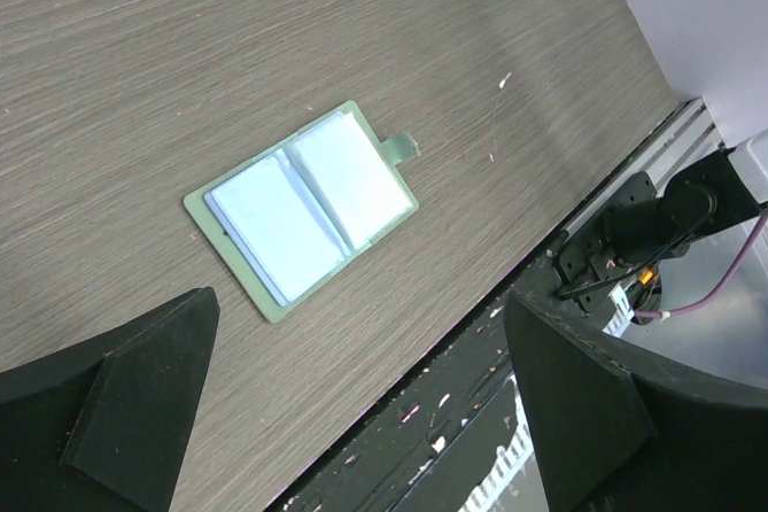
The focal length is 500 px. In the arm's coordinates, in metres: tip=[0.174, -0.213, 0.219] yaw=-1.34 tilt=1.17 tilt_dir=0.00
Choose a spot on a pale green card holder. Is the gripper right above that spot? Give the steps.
Pale green card holder: pixel (397, 149)
Where the gripper would land: (213, 331)
Error right in the picture ≈ 0.133 m
Error up in the picture ≈ 0.148 m
Picture right, in the arm's axes = (cos(yaw), sin(yaw)) = (cos(-1.34), sin(-1.34)) = (0.229, -0.973)
Picture up, in the arm's axes = (-sin(yaw), cos(yaw)) = (0.973, 0.229)
Move = error right * picture right + error up * picture up = 0.133 * (0.229, -0.973) + 0.148 * (0.973, 0.229) = (0.174, -0.096) m
Goal = tip + move = (0.174, -0.213) + (0.174, -0.096) = (0.348, -0.309) m
Length of the move = sqrt(0.174^2 + (-0.096)^2) = 0.199 m
Lined up (within 0.02 m)? 0.199 >= 0.02, so no
